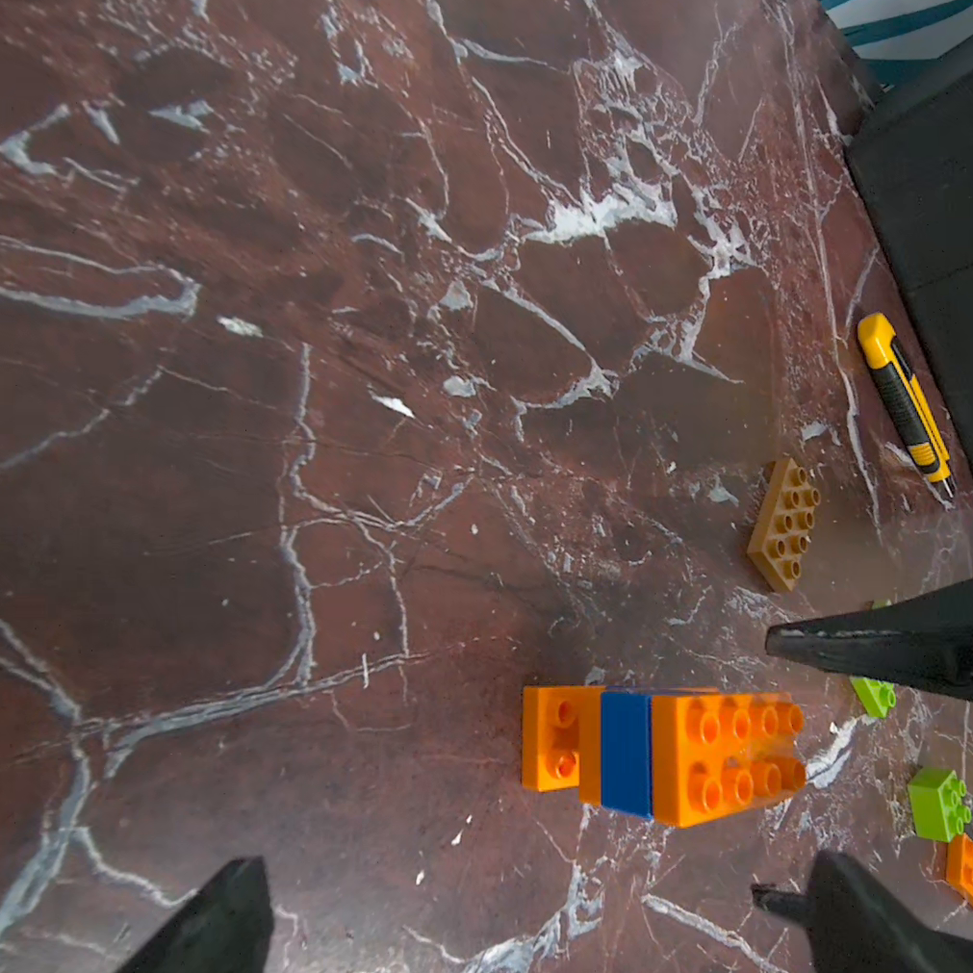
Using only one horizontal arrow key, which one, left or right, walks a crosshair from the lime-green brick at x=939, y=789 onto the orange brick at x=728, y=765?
left
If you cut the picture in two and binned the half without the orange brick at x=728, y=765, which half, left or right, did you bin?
left
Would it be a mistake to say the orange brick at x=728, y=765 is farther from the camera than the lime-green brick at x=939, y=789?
yes
